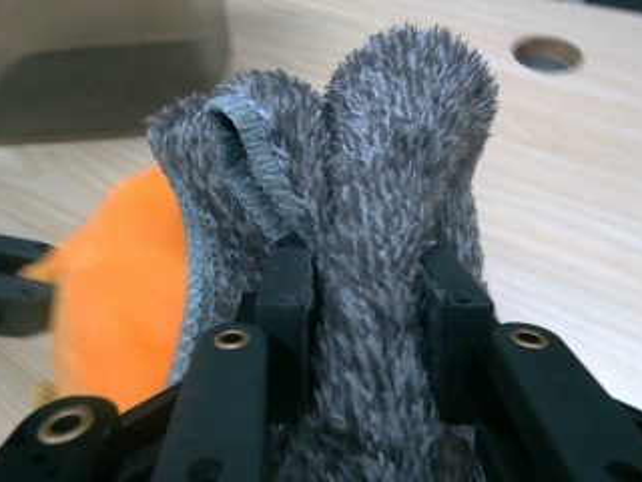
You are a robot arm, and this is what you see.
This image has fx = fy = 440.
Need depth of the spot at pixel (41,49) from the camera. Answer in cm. 24.6 cm
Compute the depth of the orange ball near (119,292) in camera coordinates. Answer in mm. 109 mm
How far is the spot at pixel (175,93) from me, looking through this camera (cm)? 28.7 cm
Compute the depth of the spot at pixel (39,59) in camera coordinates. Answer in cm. 25.2 cm
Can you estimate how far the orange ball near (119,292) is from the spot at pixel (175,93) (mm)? 214 mm
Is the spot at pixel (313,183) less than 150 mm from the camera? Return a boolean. True
